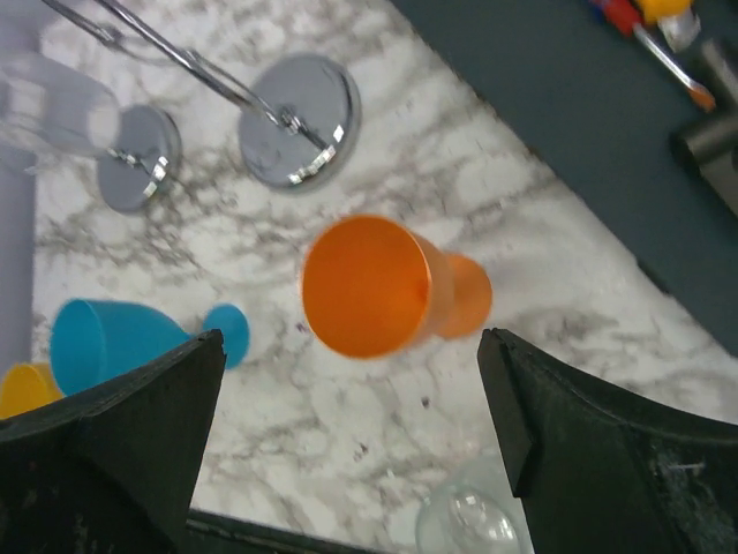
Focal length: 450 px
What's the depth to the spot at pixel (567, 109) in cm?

32.4 cm

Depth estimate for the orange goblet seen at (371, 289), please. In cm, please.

31.6 cm

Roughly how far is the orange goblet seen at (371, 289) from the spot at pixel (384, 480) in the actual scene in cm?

20.8 cm

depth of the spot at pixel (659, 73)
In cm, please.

29.9 cm

